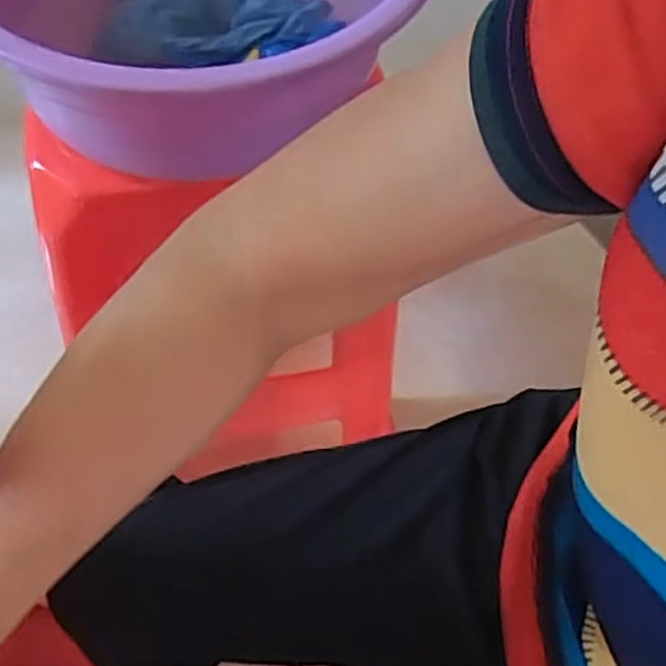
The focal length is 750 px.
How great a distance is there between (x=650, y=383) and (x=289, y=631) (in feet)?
0.928

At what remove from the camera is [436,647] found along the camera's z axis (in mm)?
461

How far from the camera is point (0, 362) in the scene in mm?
927

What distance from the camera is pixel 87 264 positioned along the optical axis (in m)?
0.566

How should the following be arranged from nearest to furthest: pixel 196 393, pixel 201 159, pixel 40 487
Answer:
pixel 40 487
pixel 196 393
pixel 201 159

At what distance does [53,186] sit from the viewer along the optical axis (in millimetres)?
530

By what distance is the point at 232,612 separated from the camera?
43.0cm

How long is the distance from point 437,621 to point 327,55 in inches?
13.16

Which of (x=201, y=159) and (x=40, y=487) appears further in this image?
(x=201, y=159)

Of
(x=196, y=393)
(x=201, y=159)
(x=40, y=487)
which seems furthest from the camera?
(x=201, y=159)

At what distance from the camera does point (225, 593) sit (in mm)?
424

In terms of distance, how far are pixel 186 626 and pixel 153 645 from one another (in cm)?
2.3

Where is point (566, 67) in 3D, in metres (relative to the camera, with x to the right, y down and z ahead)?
(0.060, -0.070, 0.203)

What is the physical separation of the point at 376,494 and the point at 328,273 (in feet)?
0.687

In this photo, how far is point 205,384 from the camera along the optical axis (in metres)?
0.286

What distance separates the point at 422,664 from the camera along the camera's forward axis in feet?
1.525

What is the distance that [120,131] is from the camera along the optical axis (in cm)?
46.9

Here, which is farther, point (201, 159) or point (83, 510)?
point (201, 159)

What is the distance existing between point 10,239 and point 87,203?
56.9cm

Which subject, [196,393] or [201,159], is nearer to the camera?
[196,393]

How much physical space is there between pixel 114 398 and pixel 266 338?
0.207 ft

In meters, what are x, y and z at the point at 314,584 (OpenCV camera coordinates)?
(-0.013, 0.147, 0.433)

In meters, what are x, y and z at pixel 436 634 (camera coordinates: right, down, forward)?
(0.061, 0.184, 0.458)
